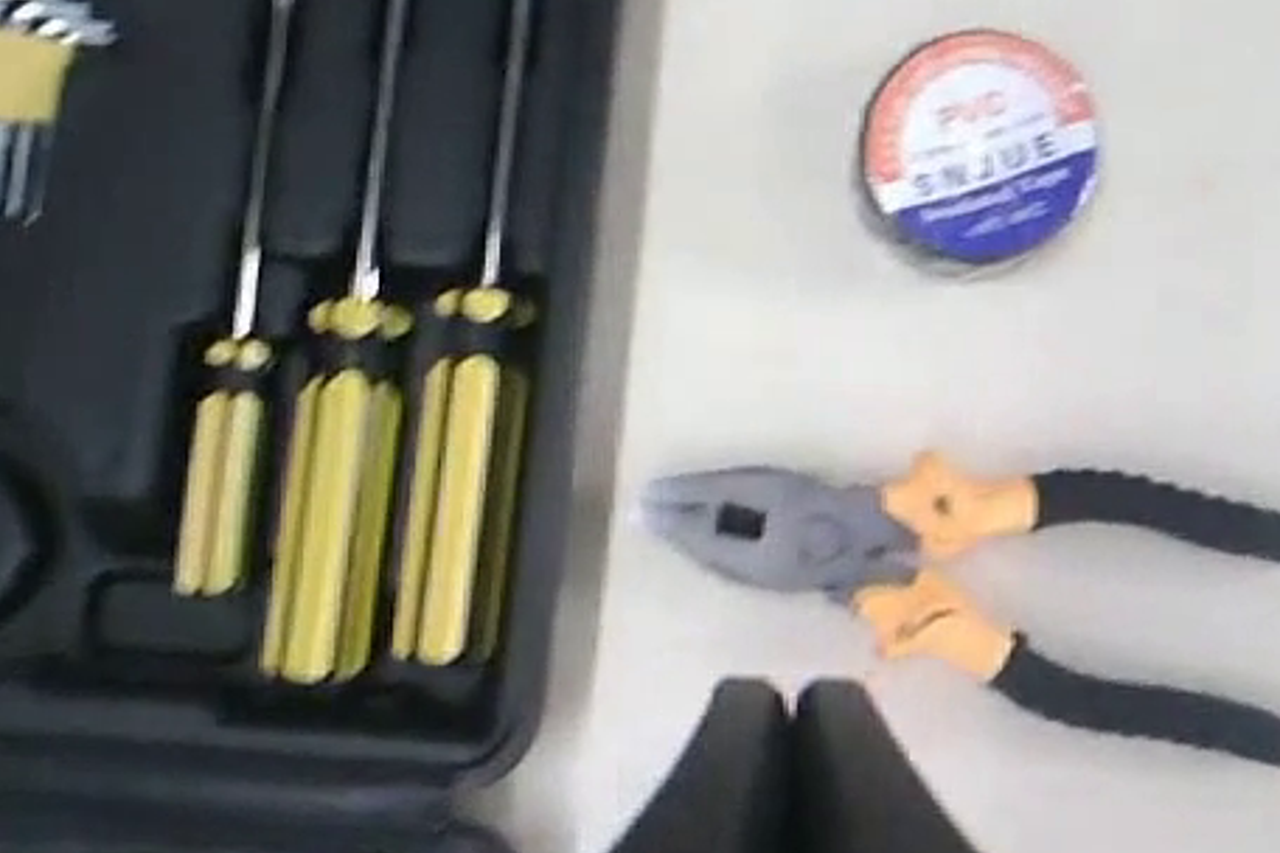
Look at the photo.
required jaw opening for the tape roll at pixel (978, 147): 5.2 cm
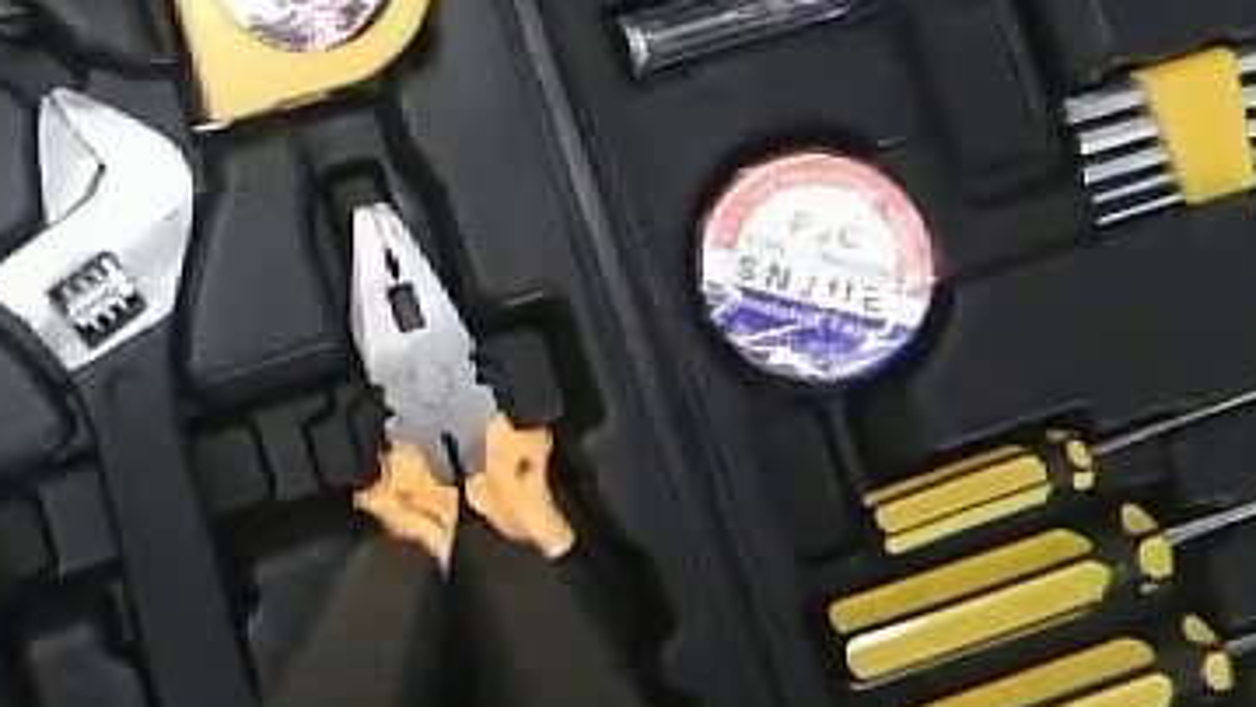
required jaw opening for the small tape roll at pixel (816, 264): 5.1 cm
